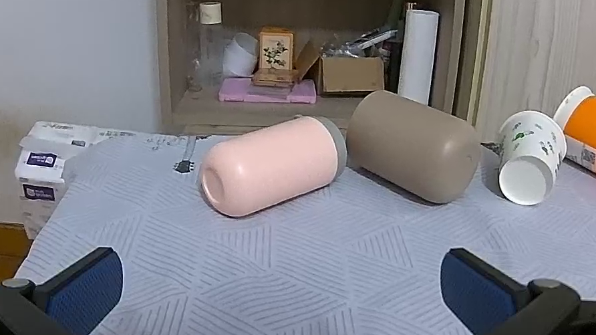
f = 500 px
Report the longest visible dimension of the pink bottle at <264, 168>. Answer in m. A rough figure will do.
Somewhere around 0.12 m.

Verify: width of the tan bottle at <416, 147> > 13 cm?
No.

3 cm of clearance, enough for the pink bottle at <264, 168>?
No.

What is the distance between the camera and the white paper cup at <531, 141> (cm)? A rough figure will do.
About 41 cm.

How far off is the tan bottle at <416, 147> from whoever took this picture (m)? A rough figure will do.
0.40 m.

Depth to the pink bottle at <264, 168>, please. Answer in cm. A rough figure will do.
Estimated at 38 cm.

